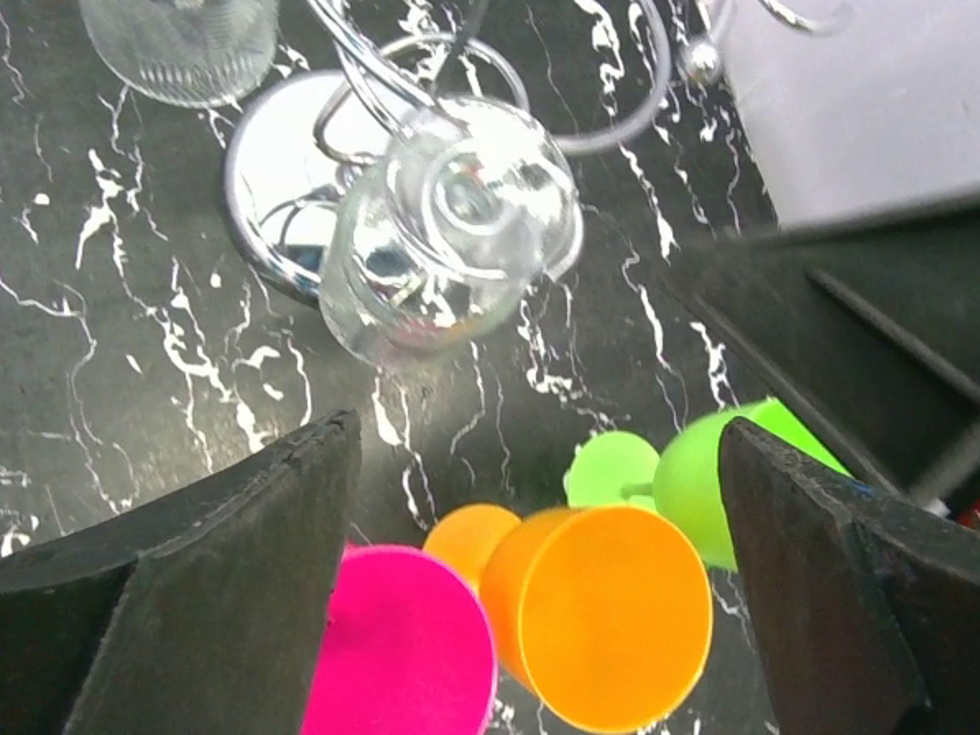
Lateral offset direction of the pink cup relative to the TCP: left or right?
(1) left
(2) right
Answer: 1
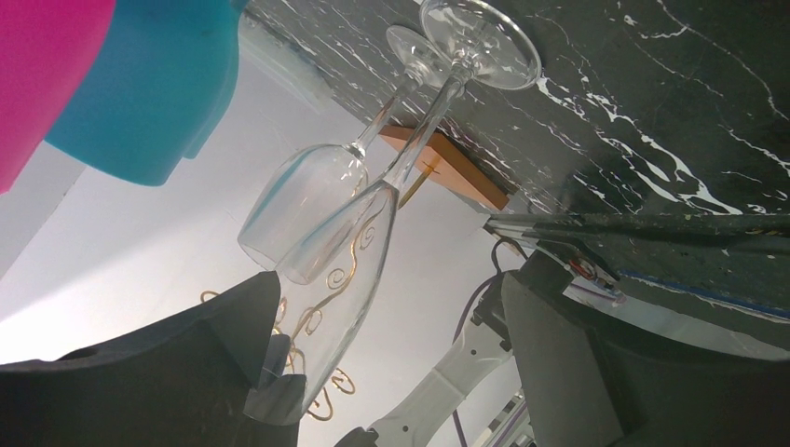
Lateral offset direction of the pink cup relative to the TCP: left or right?
(1) right
(2) left
Answer: 2
